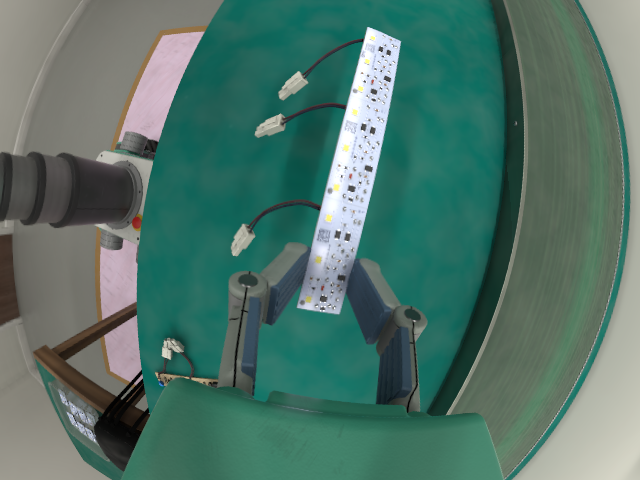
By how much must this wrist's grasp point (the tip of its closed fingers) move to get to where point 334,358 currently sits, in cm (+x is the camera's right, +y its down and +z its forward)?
(1.0, 9.9, 10.0)

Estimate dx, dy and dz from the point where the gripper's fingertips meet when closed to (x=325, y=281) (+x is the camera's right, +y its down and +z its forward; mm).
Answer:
(-1, 2, 6)

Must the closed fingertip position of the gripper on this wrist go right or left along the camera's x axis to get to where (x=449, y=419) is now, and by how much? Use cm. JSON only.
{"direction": "right", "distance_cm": 2.4}

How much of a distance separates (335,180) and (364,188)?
1.7 centimetres

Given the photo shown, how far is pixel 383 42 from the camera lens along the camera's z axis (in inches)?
4.73

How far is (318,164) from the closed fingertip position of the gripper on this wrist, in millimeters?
119

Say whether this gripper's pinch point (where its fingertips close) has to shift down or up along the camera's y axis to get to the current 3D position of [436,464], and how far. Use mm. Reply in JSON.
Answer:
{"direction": "down", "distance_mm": 21}

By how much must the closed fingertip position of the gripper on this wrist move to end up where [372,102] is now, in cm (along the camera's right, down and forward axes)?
(2.6, -10.0, -0.1)

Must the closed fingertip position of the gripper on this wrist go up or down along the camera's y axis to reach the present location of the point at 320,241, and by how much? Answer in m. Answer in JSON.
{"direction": "up", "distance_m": 0.019}

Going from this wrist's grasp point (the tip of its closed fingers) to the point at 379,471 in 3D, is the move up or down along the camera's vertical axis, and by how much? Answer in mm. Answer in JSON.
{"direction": "down", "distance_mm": 19}

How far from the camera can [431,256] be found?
0.220 m

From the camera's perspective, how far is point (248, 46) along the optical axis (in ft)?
0.625

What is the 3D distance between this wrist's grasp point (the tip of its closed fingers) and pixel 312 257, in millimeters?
14

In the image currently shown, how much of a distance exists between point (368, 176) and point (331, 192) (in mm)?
23

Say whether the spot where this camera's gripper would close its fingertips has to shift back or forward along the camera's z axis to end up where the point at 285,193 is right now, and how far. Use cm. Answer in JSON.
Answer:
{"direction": "forward", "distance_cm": 8.3}

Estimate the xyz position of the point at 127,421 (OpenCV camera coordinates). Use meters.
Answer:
(-0.423, 0.398, 0.308)

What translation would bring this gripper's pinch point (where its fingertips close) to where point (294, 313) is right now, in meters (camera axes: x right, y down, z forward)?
(-0.028, 0.048, 0.093)

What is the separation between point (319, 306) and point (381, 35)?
179mm

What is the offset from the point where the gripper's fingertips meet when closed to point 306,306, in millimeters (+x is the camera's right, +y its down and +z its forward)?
(-12, 16, 5)

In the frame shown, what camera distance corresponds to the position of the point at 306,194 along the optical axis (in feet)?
0.686
